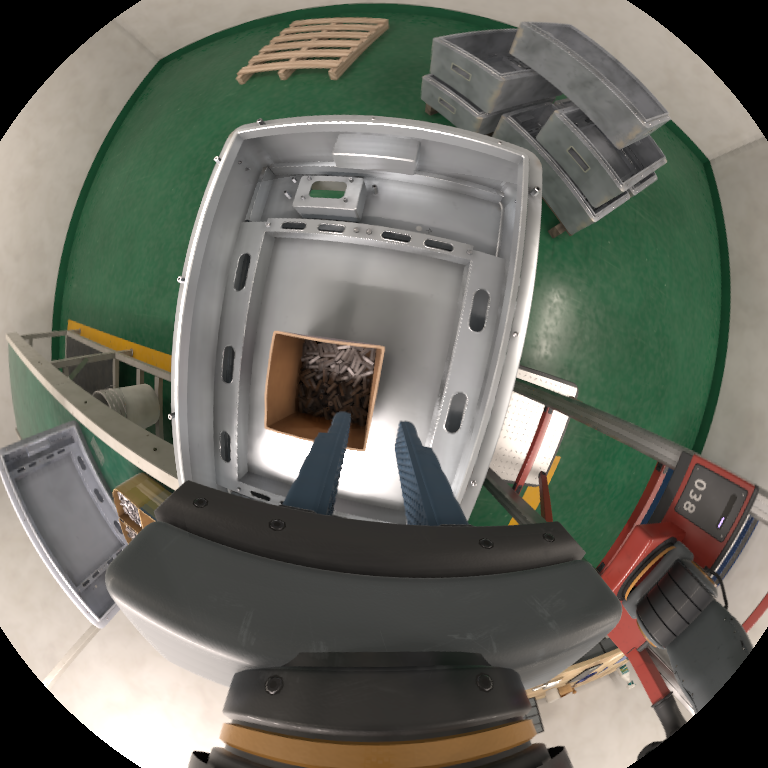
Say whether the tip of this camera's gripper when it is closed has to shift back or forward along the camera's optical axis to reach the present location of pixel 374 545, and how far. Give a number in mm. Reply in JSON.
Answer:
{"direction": "back", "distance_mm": 143}

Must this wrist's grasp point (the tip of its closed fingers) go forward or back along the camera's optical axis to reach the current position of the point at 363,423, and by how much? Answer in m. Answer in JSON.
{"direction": "forward", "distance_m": 0.210}

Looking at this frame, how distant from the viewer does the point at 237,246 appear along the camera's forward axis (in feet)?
1.155

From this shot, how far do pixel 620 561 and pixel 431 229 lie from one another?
636 mm

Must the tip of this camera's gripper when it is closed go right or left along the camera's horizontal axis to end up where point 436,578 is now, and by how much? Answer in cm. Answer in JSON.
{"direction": "right", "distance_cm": 2.1}

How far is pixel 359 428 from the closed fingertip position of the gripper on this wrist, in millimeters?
205

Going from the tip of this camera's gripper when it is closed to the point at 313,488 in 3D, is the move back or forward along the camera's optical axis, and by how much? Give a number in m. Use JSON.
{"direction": "back", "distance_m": 0.106}

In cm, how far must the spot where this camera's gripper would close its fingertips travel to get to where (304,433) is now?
15.8

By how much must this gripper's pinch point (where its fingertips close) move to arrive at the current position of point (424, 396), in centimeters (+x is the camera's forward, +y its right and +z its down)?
(21.4, 7.1, -1.7)

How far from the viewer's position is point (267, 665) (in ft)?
0.085

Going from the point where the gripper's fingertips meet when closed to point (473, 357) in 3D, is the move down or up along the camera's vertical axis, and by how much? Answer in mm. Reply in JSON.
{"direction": "up", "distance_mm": 73}

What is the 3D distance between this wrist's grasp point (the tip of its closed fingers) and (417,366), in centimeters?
22.3

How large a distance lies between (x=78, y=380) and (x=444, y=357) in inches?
110.19

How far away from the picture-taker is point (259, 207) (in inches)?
14.25

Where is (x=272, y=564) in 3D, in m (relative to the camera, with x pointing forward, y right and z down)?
(0.048, -0.025, 0.040)

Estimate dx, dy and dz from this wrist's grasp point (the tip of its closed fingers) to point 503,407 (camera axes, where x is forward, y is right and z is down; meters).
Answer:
(0.062, 0.133, -0.011)

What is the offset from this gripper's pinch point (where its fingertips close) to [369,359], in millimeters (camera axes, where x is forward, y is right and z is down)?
(198, -13, -72)

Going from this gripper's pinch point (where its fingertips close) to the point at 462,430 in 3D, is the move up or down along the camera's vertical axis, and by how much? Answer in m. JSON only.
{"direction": "down", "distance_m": 0.031}

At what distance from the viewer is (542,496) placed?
0.877 metres

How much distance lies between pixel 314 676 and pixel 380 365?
0.912 feet
